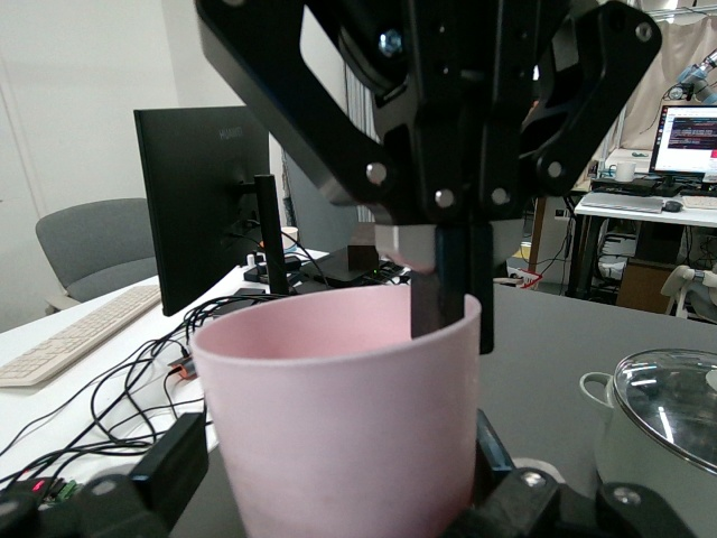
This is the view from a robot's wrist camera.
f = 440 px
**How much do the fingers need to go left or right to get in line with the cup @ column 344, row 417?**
Just about 0.7 cm right.

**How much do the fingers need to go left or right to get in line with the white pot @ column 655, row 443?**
Just about 30.8 cm right.

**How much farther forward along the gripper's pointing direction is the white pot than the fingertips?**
That'd be 26.2 cm.

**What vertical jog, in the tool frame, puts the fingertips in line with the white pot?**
Offset is 13.3 cm down.

